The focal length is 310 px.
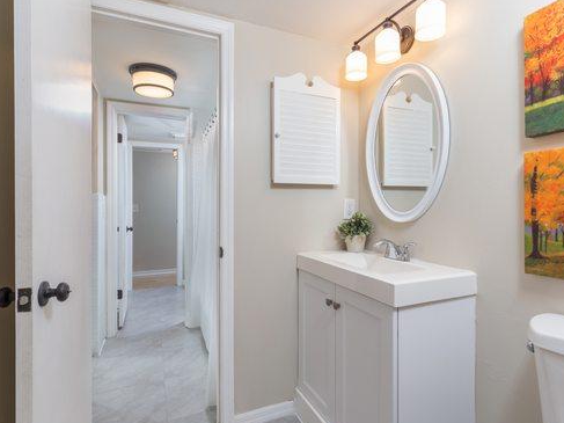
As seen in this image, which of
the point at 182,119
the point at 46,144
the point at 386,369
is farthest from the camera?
the point at 182,119

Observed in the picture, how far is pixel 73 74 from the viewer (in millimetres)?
1212

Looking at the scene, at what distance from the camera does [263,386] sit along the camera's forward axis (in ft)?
5.76

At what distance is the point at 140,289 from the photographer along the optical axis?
14.7 ft

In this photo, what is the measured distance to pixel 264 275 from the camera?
5.78ft

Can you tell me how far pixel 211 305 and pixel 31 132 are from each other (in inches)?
67.7

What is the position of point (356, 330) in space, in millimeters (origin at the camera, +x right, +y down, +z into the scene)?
(314, 500, 1300)

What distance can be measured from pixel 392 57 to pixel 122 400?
2.48 metres

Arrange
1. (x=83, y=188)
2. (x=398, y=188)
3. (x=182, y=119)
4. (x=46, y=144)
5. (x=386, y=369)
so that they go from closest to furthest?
1. (x=46, y=144)
2. (x=386, y=369)
3. (x=83, y=188)
4. (x=398, y=188)
5. (x=182, y=119)

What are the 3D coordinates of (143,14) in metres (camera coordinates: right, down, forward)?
(-0.65, -0.93, 1.50)

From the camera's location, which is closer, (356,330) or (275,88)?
(356,330)

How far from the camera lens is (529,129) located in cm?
103

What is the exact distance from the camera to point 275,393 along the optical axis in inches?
69.9

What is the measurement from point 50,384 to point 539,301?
62.2 inches

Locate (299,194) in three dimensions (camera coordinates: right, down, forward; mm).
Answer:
(107, -102, 1831)

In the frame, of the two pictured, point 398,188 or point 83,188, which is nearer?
point 83,188

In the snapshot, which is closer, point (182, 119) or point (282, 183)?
point (282, 183)

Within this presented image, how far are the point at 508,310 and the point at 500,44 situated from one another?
39.5 inches

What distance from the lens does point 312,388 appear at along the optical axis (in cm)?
165

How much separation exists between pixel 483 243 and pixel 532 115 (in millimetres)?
497

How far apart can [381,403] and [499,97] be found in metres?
1.24

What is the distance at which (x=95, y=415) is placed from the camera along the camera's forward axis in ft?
6.02

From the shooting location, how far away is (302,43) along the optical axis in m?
1.82
